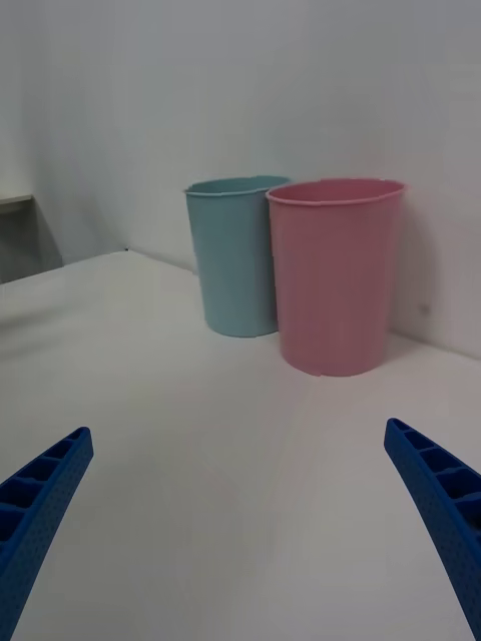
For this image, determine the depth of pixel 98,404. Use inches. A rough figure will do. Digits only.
20

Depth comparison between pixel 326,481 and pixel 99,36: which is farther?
pixel 99,36

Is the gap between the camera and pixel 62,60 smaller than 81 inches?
yes

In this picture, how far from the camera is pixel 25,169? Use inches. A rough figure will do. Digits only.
62

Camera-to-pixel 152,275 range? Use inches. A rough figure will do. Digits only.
36

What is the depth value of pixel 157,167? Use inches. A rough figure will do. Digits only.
35

